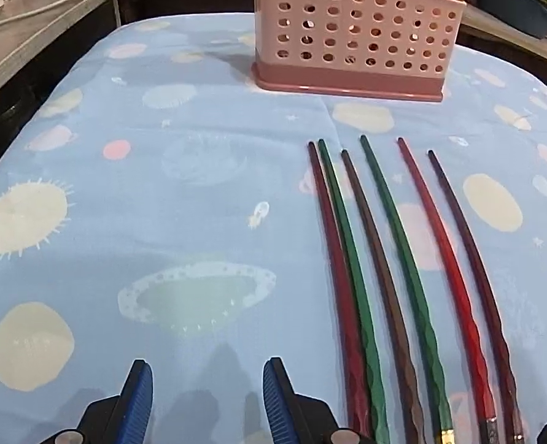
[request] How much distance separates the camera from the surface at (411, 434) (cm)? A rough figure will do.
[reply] Approximately 13 cm
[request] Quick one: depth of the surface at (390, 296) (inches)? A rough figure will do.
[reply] Approximately 7 in
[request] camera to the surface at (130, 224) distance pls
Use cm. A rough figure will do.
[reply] Approximately 20 cm
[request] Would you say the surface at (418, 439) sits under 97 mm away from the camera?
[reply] No
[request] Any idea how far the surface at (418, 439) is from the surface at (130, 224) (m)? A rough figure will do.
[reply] Approximately 0.18 m
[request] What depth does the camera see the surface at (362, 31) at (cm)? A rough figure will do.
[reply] Approximately 28 cm
